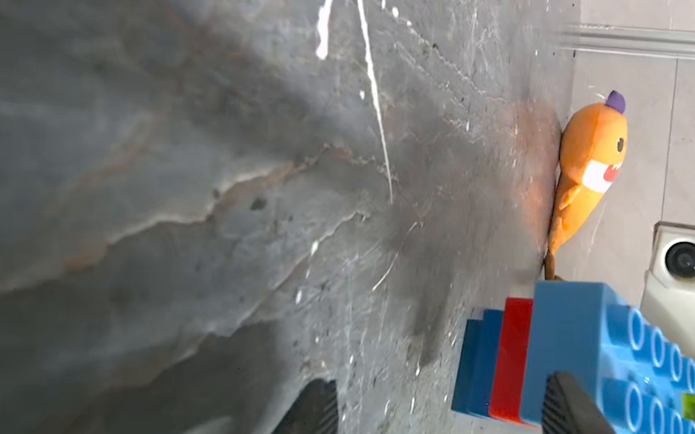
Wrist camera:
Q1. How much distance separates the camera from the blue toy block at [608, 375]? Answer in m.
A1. 0.132 meters

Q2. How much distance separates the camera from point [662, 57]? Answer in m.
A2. 0.742 meters

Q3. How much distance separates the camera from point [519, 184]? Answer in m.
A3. 0.358 meters

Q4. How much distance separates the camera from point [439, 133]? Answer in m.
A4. 0.166 meters

